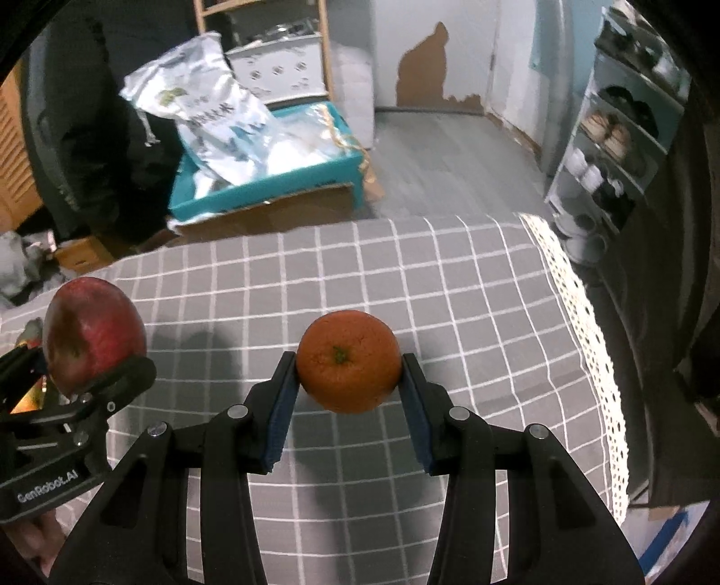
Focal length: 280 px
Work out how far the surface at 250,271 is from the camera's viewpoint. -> 28.3 cm
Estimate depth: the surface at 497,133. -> 120.3 cm
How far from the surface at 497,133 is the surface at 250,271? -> 156.8 cm
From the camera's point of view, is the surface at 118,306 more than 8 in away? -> no
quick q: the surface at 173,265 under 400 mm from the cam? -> yes
